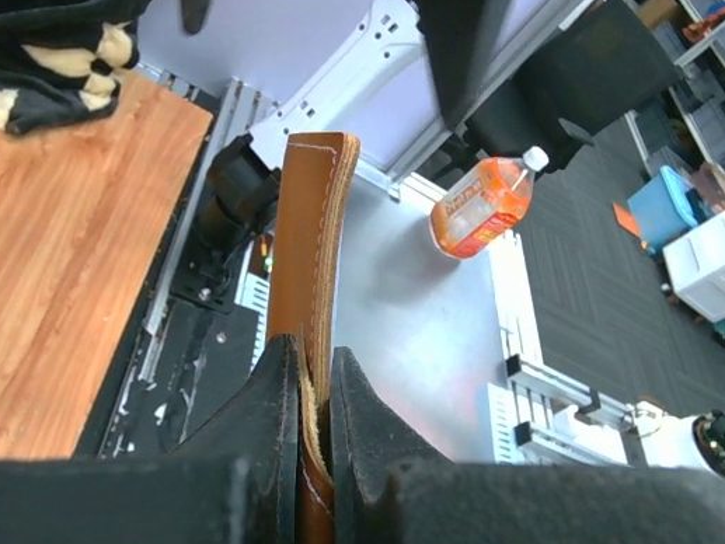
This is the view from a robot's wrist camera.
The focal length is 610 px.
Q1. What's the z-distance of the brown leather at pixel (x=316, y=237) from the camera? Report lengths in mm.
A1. Its depth is about 122 mm.

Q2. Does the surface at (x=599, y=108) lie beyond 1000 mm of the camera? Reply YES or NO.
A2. YES

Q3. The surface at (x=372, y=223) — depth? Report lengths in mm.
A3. Estimated at 899 mm.

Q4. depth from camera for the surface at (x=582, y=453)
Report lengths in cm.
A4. Somewhere near 85.9 cm.

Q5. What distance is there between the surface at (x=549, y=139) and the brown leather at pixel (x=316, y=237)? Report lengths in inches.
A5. 102.1 in or so.

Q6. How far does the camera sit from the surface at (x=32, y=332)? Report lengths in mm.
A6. Estimated at 511 mm.

